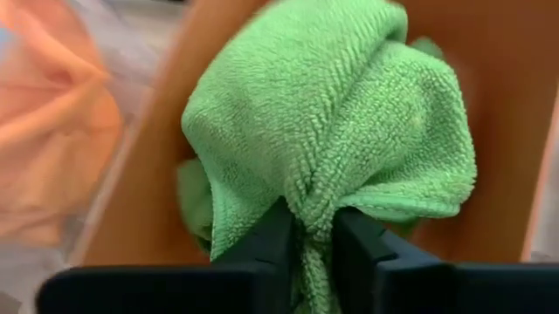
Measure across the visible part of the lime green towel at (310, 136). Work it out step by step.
True span ≈ 9.0 cm
Opposite edges: (229, 41), (379, 218)
Span in the image = sqrt((379 - 229)^2 + (218 - 41)^2) = 232 px
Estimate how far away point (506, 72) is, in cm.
14.9
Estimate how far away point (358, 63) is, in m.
0.093
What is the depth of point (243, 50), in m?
0.111
